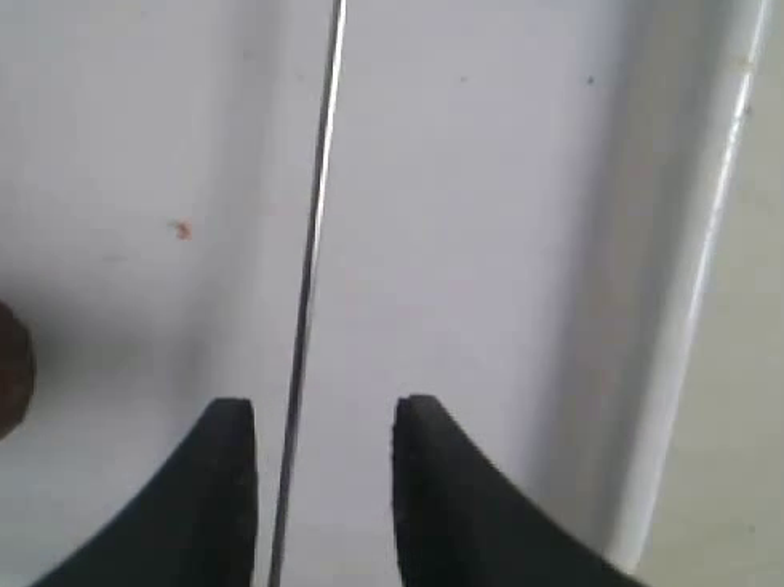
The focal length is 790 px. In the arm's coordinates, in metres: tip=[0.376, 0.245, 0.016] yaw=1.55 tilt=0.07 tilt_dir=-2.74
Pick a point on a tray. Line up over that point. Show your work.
Tray: pixel (549, 63)
Spot straight below the gripper: (328, 364)
Error right in the picture ≈ 0.036 m
Error up in the picture ≈ 0.058 m
Picture right, in the arm's axes = (cos(yaw), sin(yaw)) = (cos(1.55), sin(1.55)) = (0.021, 1.000)
Picture up, in the arm's axes = (-sin(yaw), cos(yaw)) = (-1.000, 0.021)
Move = error right × picture right + error up × picture up = 0.036 × (0.021, 1.000) + 0.058 × (-1.000, 0.021) = (-0.057, 0.037) m
New position = tip + move = (0.376, 0.245) + (-0.057, 0.037) = (0.319, 0.282) m
Distance to move = √((-0.057)² + 0.037²) = 0.068 m
Lined up to begin with (within 0.02 m)? 0.068 ≥ 0.02, so no
